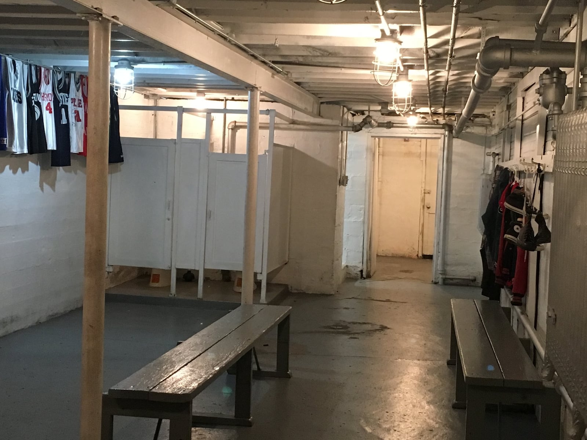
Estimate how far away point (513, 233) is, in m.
4.121
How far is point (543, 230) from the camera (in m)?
3.551
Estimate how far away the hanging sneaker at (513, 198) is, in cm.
461.7
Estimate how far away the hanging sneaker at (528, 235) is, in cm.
366.0
